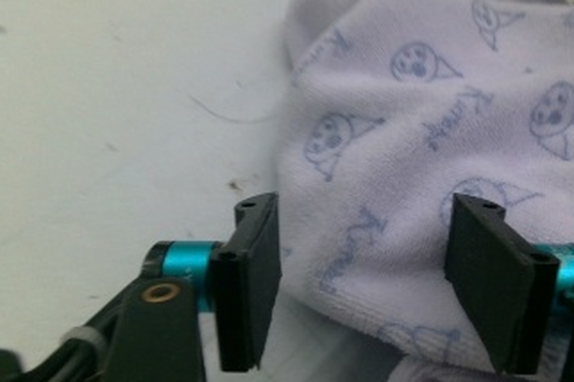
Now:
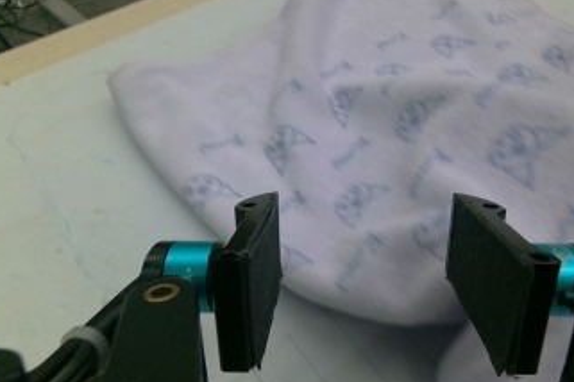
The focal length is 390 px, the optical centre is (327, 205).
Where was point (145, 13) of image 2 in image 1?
out of view
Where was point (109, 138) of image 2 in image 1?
out of view
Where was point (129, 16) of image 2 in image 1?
out of view
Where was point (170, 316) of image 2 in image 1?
on the gripper
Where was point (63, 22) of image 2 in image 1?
out of view
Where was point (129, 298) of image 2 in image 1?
on the gripper
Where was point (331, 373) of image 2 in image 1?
hidden
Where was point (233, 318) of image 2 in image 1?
on the gripper
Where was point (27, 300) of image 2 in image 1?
out of view
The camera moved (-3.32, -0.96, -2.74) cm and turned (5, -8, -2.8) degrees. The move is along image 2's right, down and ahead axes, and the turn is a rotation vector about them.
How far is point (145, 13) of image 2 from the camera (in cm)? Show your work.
Match in image 1: out of view, so can't triangulate
Depth ≈ 31.3 cm
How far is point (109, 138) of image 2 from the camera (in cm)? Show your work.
Match in image 1: out of view, so can't triangulate
Depth ≈ 23.6 cm
